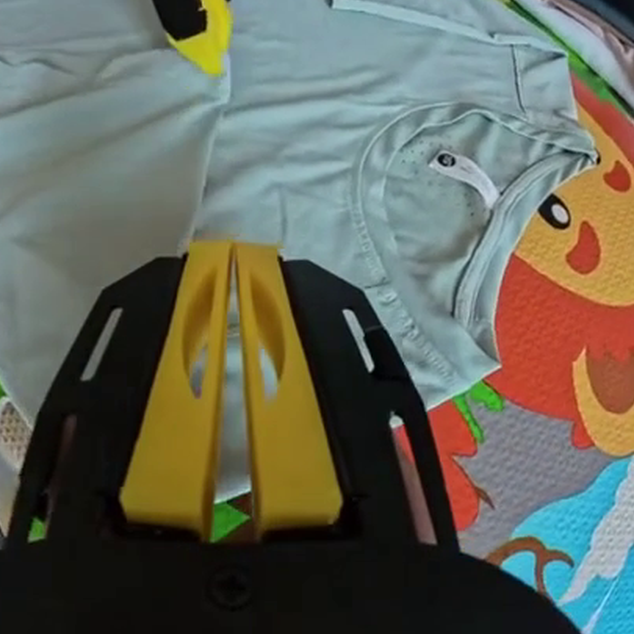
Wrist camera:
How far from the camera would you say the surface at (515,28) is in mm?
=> 458 mm
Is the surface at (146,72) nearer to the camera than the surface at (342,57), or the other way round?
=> The surface at (146,72)
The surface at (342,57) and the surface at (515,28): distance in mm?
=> 274 mm
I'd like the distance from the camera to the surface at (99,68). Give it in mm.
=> 305 mm
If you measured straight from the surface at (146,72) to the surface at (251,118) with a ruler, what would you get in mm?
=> 105 mm
